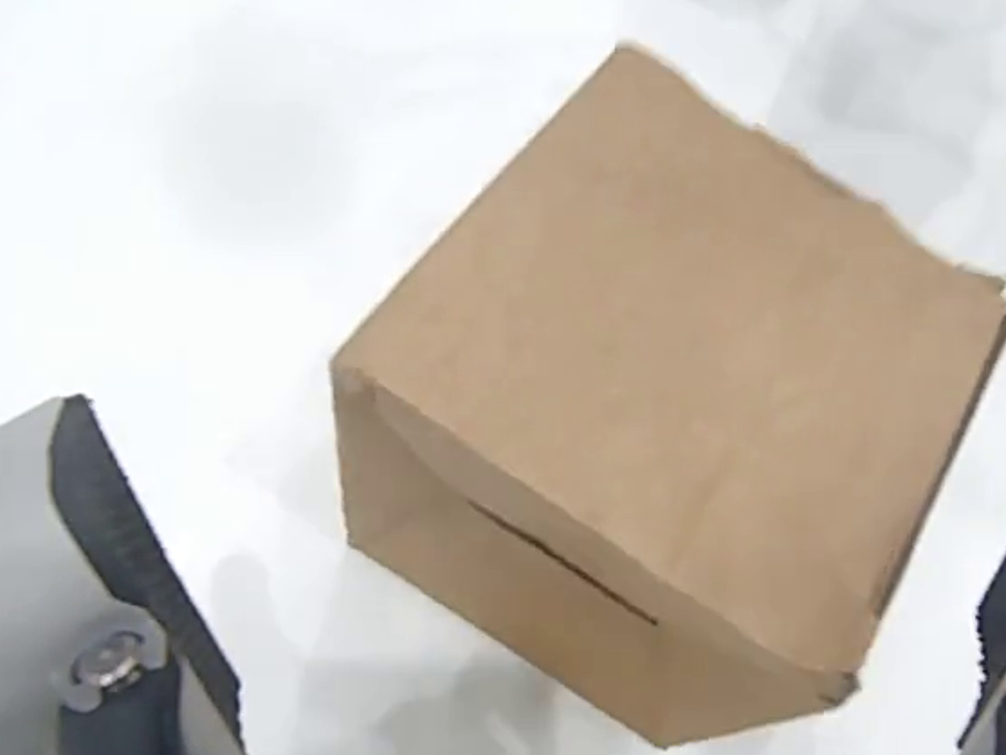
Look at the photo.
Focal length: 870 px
Could you tell me the width of the carton? Approx. 7.8 cm
If I'm looking through this camera, how far away is the carton? Approx. 11.8 cm
